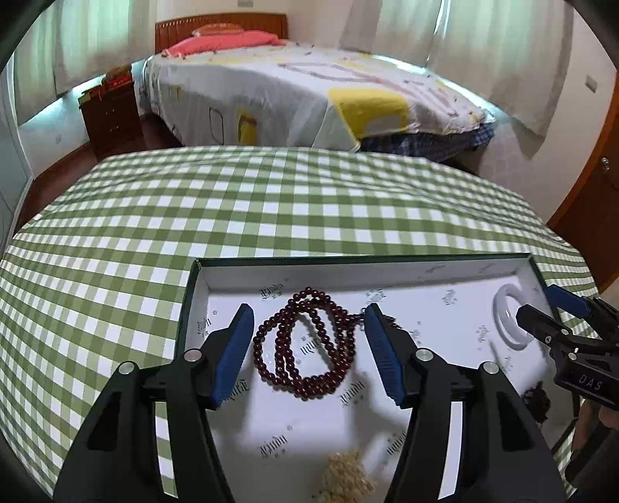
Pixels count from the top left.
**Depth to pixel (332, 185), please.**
It's 254 millimeters away.

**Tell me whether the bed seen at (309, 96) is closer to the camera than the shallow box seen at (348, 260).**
Nope.

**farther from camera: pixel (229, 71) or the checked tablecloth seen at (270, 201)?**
It would be pixel (229, 71).

